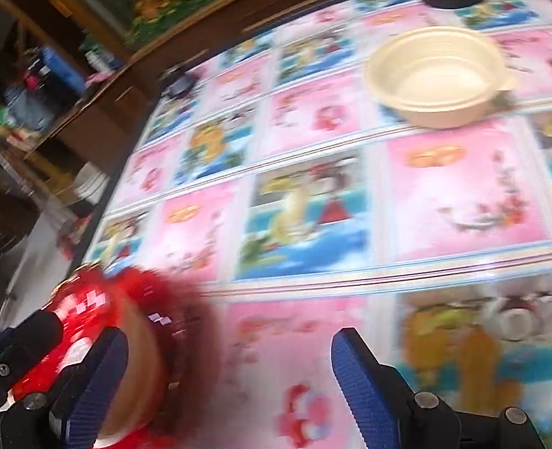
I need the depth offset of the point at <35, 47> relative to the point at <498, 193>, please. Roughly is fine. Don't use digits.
one thousand one hundred fifty-five millimetres

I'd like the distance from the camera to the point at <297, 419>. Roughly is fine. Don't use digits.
two hundred eight millimetres

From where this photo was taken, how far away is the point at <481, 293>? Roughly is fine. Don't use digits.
one hundred ninety-eight millimetres

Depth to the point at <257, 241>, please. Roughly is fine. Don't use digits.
three hundred twenty-two millimetres

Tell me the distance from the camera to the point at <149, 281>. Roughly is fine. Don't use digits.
two hundred ninety-two millimetres

